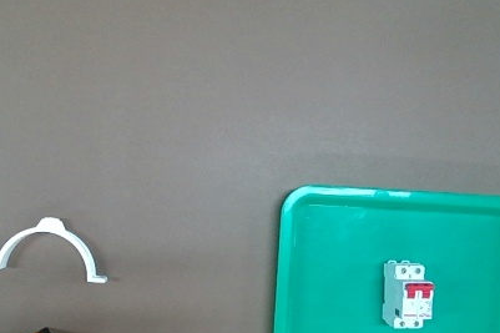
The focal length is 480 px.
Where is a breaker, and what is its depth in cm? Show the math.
Location: (407, 288)
Opposite edges: (408, 261), (408, 327)
Size in the image = 327 - 261 = 66 px
True size ~ 7.8 cm
Depth = focal length * true size / size in the image = 480 * 7.8 / 66 = 56.7 cm
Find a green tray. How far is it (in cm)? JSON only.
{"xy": [481, 245], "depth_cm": 61.7}
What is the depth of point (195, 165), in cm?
60.8
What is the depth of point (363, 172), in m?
0.611
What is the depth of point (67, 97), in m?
0.601
